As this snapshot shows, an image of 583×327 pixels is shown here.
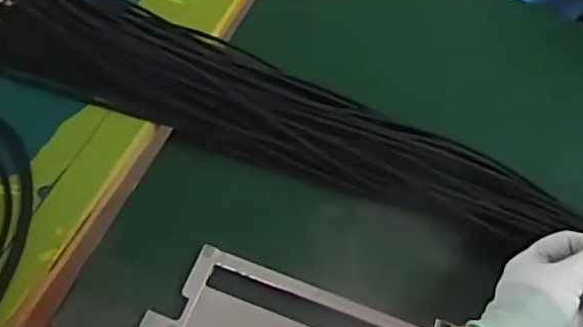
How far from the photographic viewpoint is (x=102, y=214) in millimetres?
509

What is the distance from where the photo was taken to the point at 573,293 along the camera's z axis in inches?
16.50

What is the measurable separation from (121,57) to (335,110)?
20.1 centimetres

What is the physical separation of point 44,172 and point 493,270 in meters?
0.381

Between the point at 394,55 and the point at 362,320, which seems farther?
the point at 394,55

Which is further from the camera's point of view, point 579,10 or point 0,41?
point 579,10

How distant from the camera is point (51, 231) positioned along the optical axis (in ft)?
1.593

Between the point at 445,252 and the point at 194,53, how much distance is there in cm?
28.6

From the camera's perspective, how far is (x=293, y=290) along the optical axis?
0.487 meters

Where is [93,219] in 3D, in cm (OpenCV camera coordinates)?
(-16.6, 4.7, 50.4)

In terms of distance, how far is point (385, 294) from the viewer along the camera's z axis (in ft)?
1.610

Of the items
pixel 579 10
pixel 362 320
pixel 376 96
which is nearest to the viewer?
pixel 362 320

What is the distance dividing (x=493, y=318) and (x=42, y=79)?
1.405ft

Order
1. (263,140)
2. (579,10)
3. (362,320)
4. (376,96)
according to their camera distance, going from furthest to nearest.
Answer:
1. (579,10)
2. (376,96)
3. (263,140)
4. (362,320)

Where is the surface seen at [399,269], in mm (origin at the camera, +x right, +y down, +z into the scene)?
(91, 89, 500)

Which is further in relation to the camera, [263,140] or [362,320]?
[263,140]

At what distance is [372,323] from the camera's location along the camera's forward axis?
1.534ft

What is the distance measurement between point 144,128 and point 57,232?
0.119 metres

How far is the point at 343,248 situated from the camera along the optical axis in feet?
1.679

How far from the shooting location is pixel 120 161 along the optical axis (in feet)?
1.731

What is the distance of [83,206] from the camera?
0.502 metres

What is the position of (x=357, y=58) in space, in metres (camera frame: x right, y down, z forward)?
(0.075, -0.119, 0.689)

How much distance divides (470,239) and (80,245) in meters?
0.324
